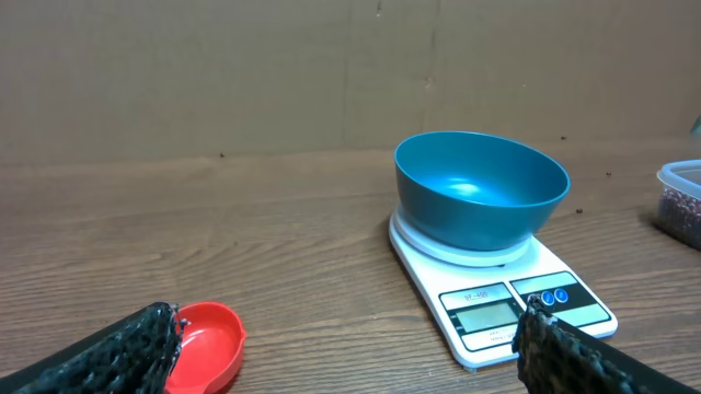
I'm wondering whether the blue bowl located at (483, 186) is less wide than 300 mm. True or false? True
Say which is nearer to the lens: the white scale located at (475, 285) or the red scoop located at (208, 366). red scoop
